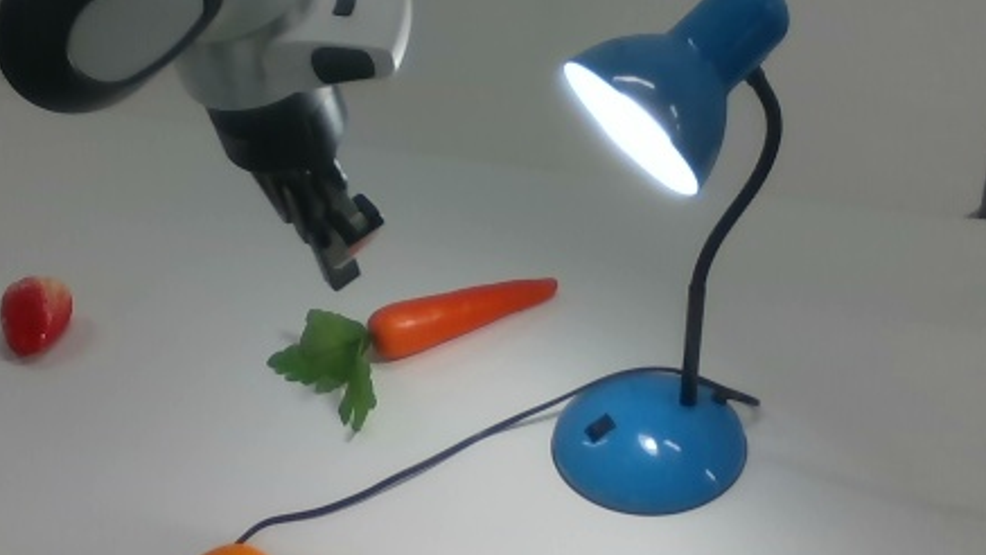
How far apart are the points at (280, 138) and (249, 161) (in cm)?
2.7
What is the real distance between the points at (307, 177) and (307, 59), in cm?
9.0
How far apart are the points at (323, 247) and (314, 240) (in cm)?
1.0
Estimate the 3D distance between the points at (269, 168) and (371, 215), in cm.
6.5
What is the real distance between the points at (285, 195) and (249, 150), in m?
0.051
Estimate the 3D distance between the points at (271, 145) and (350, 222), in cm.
6.6
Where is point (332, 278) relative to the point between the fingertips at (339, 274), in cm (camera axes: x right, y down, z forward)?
-0.4, 0.2, -1.3
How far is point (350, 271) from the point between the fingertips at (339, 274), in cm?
1.7
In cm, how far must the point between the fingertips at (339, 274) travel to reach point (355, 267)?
2.0
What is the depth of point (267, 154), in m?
0.752
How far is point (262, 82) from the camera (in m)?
0.709
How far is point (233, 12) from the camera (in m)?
0.679
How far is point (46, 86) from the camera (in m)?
0.619
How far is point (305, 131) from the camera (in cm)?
74.9
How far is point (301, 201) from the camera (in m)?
0.798
